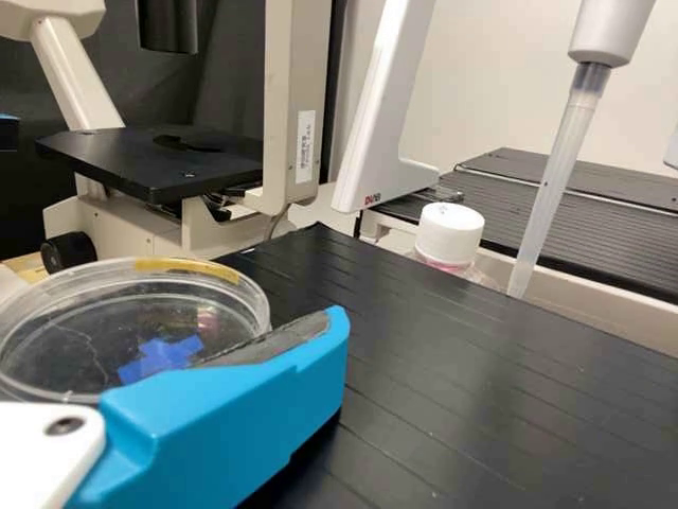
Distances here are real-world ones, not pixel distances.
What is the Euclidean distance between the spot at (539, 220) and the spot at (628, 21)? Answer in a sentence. As the crow flies, the spot at (539, 220) to the spot at (628, 21) is 10.5 cm.
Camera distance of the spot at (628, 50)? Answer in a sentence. From where the picture was taken, the spot at (628, 50) is about 23.6 cm away.
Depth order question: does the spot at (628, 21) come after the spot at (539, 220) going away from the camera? No
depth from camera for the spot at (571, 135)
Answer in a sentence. The depth of the spot at (571, 135) is 25.7 cm.
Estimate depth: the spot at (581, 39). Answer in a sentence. Relative to the camera, the spot at (581, 39) sits at a depth of 24.1 cm.
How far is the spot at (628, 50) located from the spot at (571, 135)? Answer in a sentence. The straight-line distance between the spot at (628, 50) and the spot at (571, 135) is 4.6 cm.
